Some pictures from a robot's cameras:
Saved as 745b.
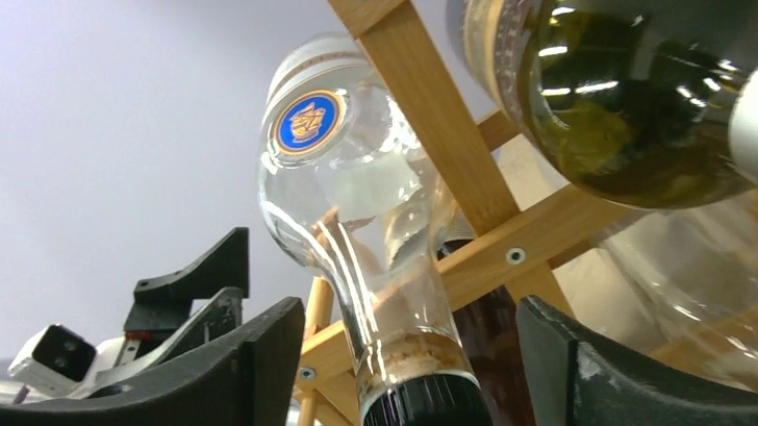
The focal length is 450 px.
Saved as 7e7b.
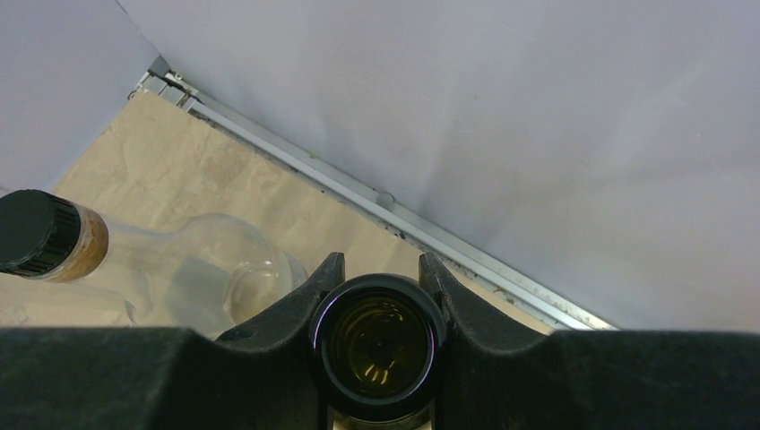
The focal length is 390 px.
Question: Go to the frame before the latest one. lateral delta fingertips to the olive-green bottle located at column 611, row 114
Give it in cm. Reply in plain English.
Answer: 5 cm to the right, roughly.

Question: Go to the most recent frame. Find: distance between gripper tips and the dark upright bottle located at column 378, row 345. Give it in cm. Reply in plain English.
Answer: Approximately 6 cm.

